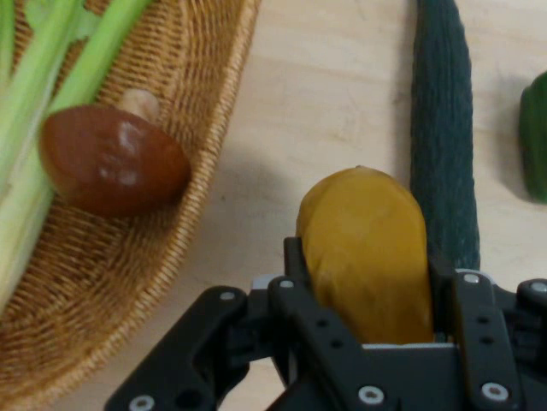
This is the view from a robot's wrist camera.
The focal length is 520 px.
How distant is the brown mushroom seen at [110, 157] from the basket seen at [184, 231], in cm? No need to be exact. Spell it out.
five centimetres
How distant is the green pepper seen at [533, 137] from the potato seen at [366, 251], in cm? No need to be exact. Spell it out.
twenty centimetres
Which is the more faraway one, the potato or the brown mushroom?
the brown mushroom
